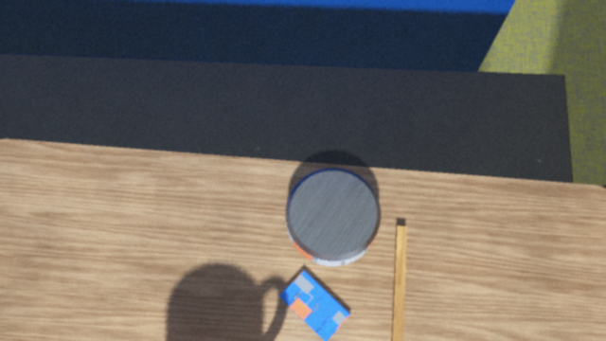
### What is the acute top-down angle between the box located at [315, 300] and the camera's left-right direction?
44 deg.

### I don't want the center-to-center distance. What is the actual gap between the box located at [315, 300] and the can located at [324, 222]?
11 mm.

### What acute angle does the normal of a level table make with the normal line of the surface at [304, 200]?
0 deg.

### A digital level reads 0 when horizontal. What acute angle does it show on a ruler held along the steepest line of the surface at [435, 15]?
90 deg.

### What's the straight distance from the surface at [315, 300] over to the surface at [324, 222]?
70 mm.

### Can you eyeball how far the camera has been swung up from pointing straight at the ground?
18 deg.

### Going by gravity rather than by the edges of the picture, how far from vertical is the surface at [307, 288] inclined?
90 deg.

